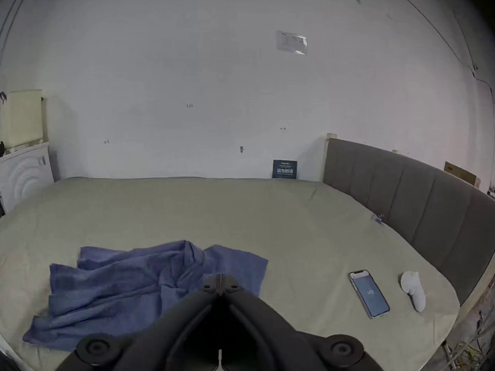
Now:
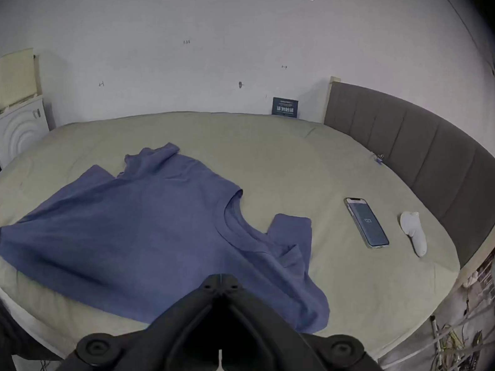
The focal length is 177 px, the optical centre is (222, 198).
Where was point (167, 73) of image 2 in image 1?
[171, 136]
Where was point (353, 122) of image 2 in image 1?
[351, 181]
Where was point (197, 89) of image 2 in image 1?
[200, 154]
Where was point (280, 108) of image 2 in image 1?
[280, 170]
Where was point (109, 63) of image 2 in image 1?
[114, 121]
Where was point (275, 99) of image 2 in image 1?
[275, 161]
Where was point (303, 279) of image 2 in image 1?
hidden
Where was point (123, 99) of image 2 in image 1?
[128, 159]
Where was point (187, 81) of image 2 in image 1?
[190, 146]
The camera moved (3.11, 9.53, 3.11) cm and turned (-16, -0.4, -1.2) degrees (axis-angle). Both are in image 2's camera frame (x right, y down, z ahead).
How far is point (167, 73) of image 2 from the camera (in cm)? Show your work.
Match in image 1: (171, 136)
Lens distortion: too large to triangulate
Depth by eye ≈ 90.3 cm
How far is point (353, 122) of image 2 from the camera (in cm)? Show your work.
Match in image 1: (351, 181)
Lens distortion: too large to triangulate
Depth by eye ≈ 68.0 cm
